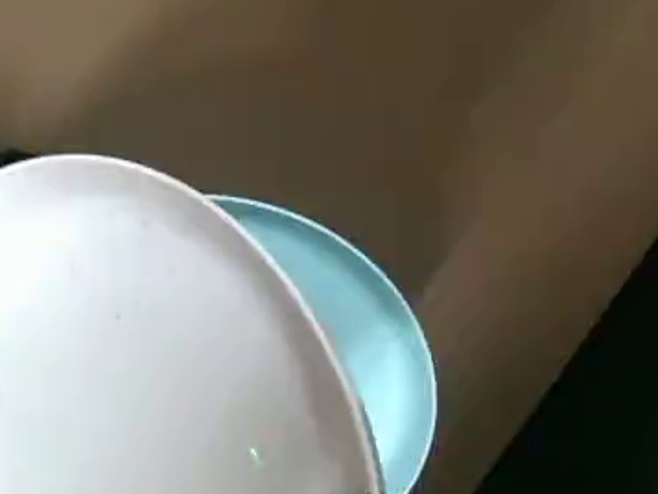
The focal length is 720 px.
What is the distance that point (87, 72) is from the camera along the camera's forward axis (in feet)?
0.920

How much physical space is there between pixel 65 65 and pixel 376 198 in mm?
179

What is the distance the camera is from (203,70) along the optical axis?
0.304 meters

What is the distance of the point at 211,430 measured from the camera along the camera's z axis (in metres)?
0.178

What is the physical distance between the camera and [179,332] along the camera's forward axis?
7.06 inches

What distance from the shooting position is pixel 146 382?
0.611 ft

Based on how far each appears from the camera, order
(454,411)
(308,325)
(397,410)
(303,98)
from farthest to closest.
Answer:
(454,411) → (303,98) → (397,410) → (308,325)

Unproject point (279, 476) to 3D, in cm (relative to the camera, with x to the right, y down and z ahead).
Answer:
(-1.1, 5.4, 16.8)

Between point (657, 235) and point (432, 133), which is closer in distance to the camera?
point (432, 133)

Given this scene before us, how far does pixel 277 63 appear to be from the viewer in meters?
0.320

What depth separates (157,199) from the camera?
0.173 meters

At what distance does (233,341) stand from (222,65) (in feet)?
0.550

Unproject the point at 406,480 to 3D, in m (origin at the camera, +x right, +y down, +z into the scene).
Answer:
(0.035, 0.104, 0.312)

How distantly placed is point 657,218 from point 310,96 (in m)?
0.412

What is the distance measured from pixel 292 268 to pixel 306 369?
138mm

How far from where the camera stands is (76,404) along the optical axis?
0.198 meters

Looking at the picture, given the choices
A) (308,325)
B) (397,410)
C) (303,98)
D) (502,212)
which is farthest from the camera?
(502,212)

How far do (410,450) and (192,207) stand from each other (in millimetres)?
187

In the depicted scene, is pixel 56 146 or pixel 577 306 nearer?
pixel 56 146

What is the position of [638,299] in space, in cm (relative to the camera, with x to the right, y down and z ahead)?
(29.3, 4.9, 64.3)

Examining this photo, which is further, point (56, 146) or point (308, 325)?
point (56, 146)

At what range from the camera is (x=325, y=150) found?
0.363 m

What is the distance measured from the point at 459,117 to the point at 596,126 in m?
0.135
